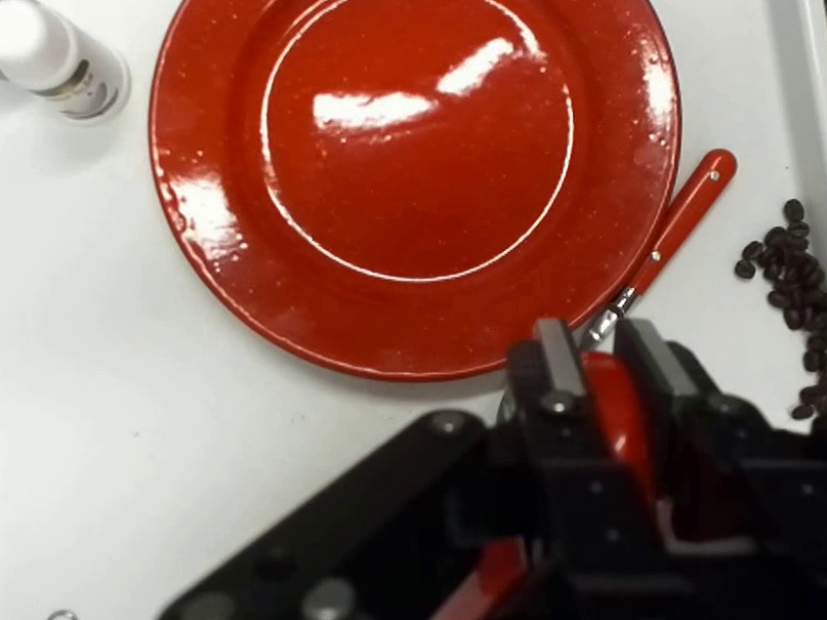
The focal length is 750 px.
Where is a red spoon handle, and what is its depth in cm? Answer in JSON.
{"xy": [714, 171], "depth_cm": 38.1}
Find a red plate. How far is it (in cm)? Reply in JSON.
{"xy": [414, 127], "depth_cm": 38.6}
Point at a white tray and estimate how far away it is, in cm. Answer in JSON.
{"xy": [127, 432], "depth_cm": 37.2}
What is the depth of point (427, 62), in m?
0.390
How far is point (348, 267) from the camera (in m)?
0.374
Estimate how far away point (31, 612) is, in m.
0.362
